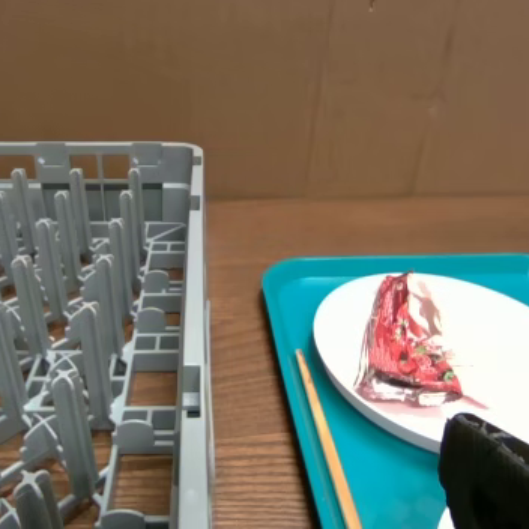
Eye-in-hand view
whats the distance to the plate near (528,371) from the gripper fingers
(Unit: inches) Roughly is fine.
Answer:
Around 13 inches.
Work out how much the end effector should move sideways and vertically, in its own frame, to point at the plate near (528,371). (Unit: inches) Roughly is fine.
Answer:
9 inches to the right, 6 inches down.
